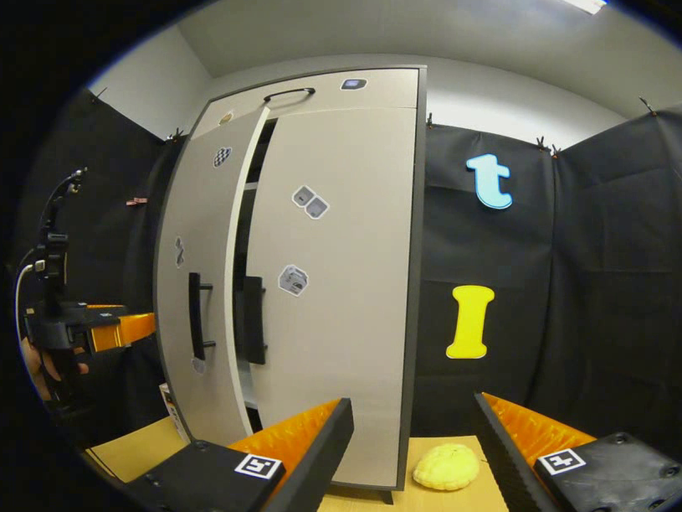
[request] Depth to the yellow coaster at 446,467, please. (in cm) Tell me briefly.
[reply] Measured from the camera, the yellow coaster at 446,467 is 41 cm away.
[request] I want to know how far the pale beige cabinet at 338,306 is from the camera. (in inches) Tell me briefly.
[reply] The depth of the pale beige cabinet at 338,306 is 15 in.
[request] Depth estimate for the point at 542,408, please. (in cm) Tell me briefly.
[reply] In camera coordinates, the point at 542,408 has a depth of 71 cm.
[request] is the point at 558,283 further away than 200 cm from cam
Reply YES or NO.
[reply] NO
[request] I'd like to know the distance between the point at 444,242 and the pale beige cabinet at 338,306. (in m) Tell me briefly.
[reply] The distance from the point at 444,242 to the pale beige cabinet at 338,306 is 0.71 m.
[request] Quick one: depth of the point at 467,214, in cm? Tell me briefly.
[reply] The point at 467,214 sits 95 cm from the camera.
